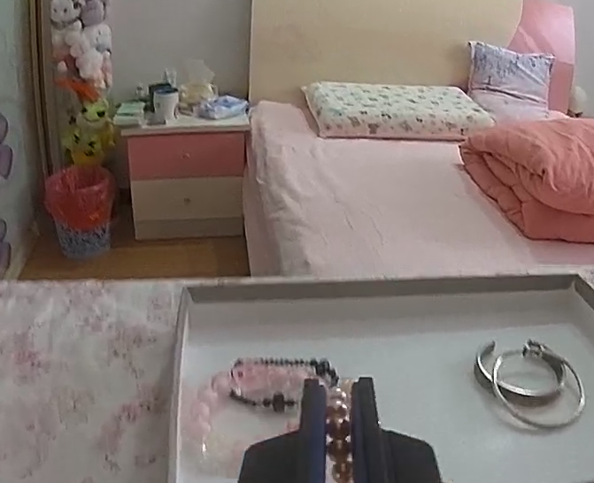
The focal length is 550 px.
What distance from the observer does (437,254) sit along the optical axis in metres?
1.153

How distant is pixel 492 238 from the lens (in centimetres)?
123.3

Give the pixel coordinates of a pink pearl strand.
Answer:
(341, 465)

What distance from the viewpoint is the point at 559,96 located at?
88.24 inches

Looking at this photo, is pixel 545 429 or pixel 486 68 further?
pixel 486 68

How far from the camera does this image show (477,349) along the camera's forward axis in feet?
1.246

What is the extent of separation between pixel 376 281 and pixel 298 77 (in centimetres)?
186.3

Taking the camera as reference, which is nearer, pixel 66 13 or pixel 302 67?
pixel 66 13

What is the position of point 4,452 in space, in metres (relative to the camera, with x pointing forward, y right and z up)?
(0.273, -0.176, -0.122)

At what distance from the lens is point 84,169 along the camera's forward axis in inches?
78.28

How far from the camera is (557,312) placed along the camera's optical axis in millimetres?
420

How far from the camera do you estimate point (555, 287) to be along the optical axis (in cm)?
42.4

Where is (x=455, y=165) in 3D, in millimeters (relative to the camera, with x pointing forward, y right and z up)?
(1670, 501, 244)

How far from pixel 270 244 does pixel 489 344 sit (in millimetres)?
1022

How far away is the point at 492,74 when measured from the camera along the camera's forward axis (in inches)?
82.77

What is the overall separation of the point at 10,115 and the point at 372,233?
1.392 meters

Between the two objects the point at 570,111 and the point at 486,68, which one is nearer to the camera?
the point at 486,68

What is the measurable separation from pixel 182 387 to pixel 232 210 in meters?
1.741
